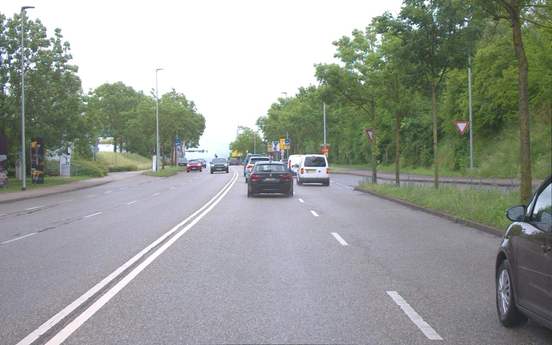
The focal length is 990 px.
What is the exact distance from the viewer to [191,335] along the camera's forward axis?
27.9 feet

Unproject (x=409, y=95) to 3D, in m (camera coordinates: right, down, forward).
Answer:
(5.52, -2.98, 40.17)

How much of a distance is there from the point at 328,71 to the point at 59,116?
2075 cm

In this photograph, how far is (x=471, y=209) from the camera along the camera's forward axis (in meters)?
24.4

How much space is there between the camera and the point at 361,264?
14256mm

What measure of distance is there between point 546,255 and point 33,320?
4745 mm

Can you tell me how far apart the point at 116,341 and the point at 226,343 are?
92cm

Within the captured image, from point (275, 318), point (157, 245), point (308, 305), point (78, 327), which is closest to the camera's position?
point (78, 327)

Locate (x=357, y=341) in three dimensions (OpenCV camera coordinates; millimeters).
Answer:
(709, 1446, 8338)

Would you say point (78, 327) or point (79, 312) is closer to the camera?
point (78, 327)

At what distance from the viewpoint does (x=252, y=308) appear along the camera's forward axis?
10.2 m

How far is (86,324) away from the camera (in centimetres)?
893

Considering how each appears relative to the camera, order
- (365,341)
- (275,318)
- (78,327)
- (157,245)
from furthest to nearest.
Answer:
(157,245), (275,318), (78,327), (365,341)

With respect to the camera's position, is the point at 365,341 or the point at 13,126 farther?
the point at 13,126

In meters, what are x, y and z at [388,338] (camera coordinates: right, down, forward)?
(0.97, 1.43, 8.37)

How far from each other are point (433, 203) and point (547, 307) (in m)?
22.1

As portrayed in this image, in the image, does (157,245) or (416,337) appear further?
(157,245)

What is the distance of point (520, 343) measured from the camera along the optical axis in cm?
827

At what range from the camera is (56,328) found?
28.9 feet

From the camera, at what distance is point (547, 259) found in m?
7.80

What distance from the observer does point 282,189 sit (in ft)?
127

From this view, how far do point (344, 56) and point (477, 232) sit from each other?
27941 mm

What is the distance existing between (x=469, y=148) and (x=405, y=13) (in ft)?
98.6
